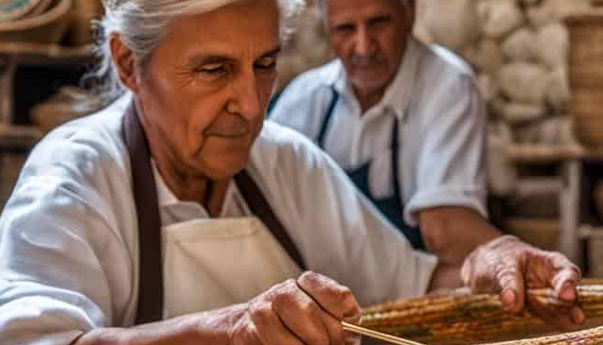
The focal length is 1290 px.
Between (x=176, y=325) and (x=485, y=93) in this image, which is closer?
(x=176, y=325)

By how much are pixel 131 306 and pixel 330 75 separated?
6.75 feet

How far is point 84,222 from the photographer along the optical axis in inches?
84.9

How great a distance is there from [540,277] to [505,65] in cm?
400

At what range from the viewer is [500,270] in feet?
7.41

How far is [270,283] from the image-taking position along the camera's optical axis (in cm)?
247

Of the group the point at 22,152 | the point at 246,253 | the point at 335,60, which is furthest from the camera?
the point at 22,152

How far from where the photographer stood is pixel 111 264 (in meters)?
2.23

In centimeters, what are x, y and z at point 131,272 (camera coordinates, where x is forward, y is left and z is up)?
(228, 30, -18)

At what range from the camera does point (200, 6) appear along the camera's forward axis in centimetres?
221

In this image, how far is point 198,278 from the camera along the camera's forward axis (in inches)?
93.1

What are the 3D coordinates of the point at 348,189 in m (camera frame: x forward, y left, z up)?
(2.68, -0.10, -0.03)

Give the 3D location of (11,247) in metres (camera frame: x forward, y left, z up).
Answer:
(2.09, 0.47, -0.12)

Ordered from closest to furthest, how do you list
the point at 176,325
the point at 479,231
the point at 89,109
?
the point at 176,325 < the point at 89,109 < the point at 479,231

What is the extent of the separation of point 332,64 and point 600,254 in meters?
1.56

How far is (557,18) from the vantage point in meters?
6.01

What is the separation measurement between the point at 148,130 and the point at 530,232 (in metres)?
3.38

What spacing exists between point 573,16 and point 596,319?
3030mm

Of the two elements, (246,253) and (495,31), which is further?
(495,31)

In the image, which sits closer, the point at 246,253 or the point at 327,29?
the point at 246,253

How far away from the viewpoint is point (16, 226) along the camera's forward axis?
2119 mm

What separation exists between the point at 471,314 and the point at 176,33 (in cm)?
73

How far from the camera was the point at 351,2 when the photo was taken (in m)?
3.92
